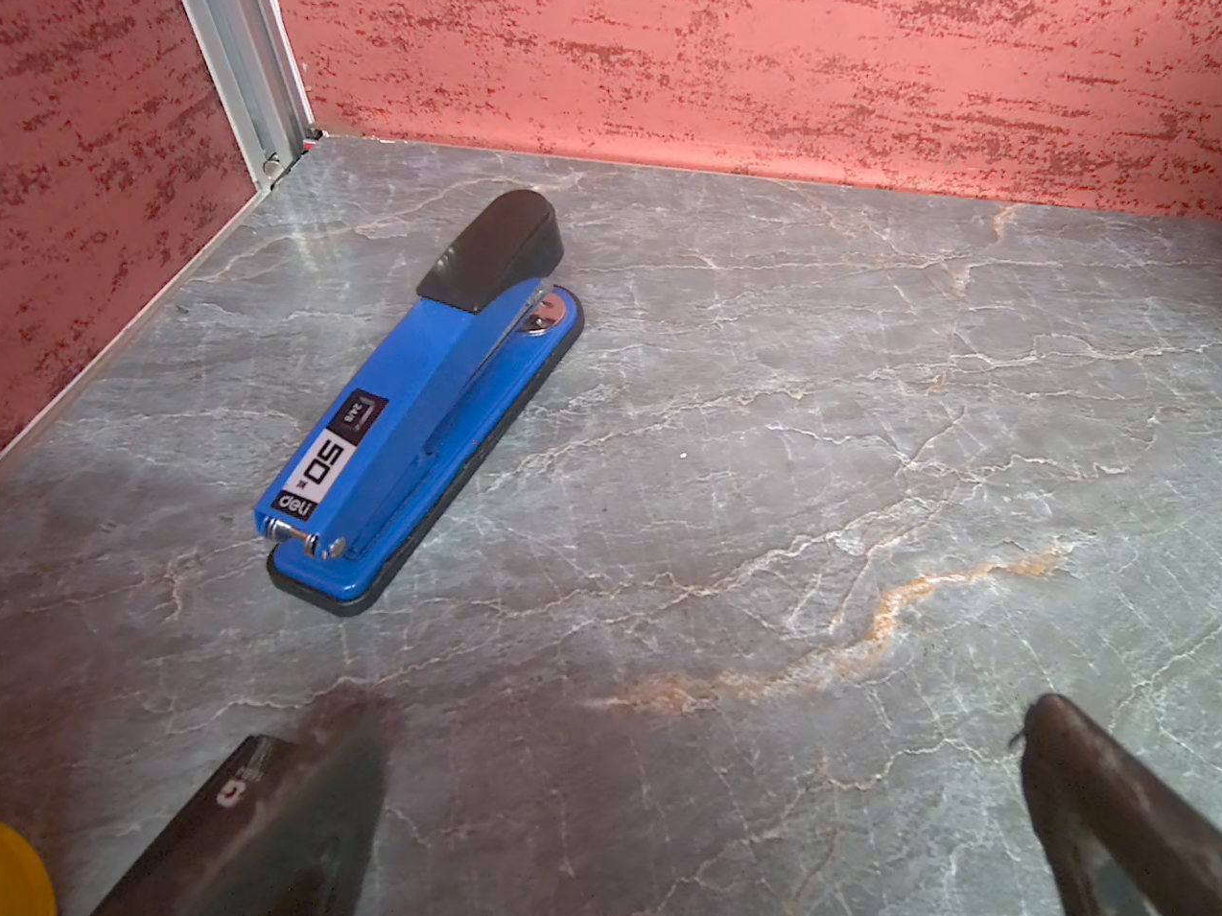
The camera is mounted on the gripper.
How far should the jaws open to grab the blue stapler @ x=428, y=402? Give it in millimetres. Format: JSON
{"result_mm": 52}
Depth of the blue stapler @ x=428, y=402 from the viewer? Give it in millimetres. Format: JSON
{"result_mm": 210}
